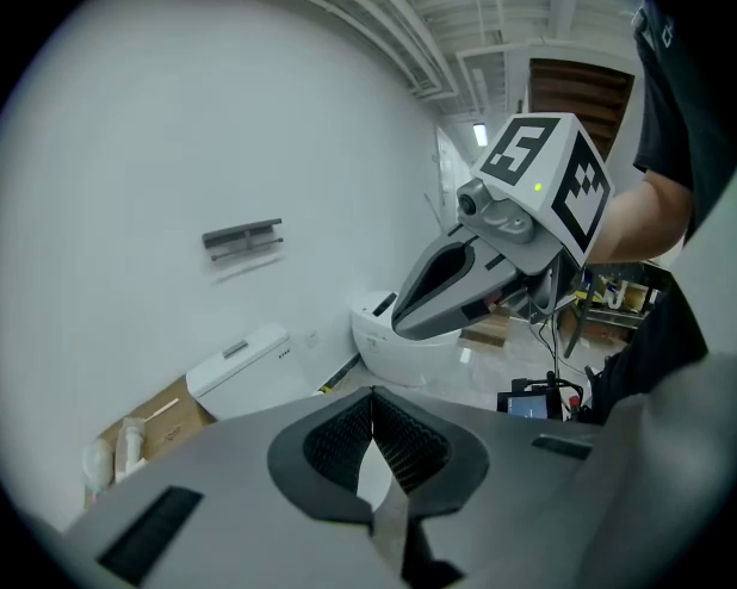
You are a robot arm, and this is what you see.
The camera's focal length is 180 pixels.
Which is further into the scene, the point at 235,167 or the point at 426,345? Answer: point at 426,345
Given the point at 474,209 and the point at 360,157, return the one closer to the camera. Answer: point at 474,209
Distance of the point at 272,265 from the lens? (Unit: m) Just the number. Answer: 0.749
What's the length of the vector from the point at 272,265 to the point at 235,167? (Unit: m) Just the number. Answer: 0.438
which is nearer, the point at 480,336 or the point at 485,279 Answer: point at 485,279
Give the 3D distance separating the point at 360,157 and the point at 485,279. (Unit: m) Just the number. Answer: 1.336
